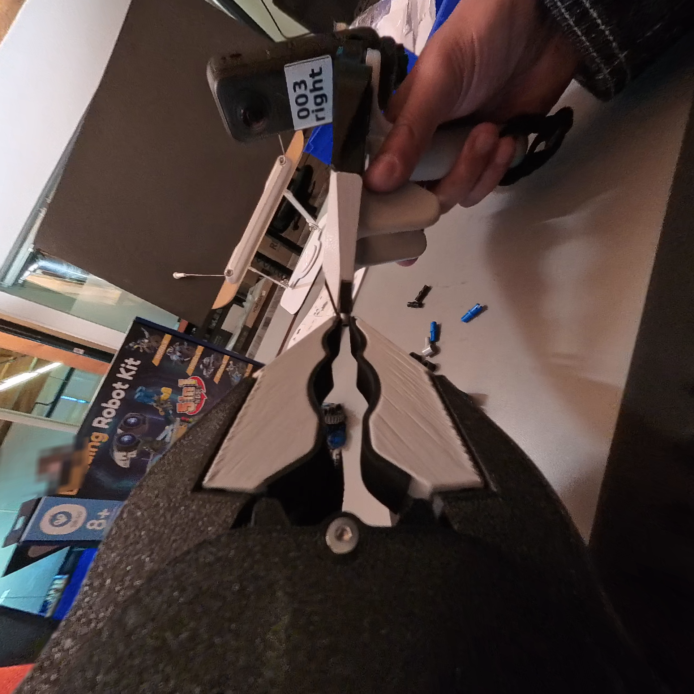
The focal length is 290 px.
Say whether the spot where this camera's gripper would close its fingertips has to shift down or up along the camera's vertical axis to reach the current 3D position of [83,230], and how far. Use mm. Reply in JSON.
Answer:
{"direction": "up", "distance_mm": 168}

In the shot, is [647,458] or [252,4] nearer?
[647,458]

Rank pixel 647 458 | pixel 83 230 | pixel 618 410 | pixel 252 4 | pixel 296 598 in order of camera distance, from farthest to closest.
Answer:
pixel 252 4
pixel 83 230
pixel 618 410
pixel 647 458
pixel 296 598

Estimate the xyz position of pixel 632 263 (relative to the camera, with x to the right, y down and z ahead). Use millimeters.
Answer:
(136, -40, 139)

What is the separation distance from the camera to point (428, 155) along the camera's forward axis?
169 millimetres

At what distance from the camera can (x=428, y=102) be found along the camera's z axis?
0.469ft

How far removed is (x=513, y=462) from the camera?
0.225ft

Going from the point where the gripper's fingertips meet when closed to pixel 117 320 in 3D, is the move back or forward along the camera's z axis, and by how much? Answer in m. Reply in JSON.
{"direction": "forward", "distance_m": 3.232}

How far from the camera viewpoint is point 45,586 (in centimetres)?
311.8

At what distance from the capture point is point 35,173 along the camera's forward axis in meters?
2.644

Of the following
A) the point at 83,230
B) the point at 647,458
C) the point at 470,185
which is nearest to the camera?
the point at 647,458

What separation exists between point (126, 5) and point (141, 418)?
4.696m

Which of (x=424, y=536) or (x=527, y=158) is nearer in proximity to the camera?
(x=424, y=536)

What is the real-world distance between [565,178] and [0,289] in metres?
4.336

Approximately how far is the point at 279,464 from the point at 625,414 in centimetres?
12.8

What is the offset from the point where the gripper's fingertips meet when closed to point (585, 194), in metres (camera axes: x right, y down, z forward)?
(0.140, -0.075, 0.019)

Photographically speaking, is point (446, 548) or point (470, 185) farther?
point (470, 185)

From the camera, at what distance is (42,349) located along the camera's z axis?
1397 mm

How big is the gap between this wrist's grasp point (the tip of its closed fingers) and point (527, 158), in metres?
0.153

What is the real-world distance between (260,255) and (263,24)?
2932 mm

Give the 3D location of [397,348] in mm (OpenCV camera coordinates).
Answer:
(19, 0, 109)

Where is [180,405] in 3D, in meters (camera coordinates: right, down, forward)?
(-0.259, 0.091, 0.454)

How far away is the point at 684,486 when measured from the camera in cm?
8.8

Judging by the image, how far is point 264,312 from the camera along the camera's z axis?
406.0 cm

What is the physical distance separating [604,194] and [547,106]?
62mm

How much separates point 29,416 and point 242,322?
233.9 cm

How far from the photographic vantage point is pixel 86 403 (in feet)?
12.139
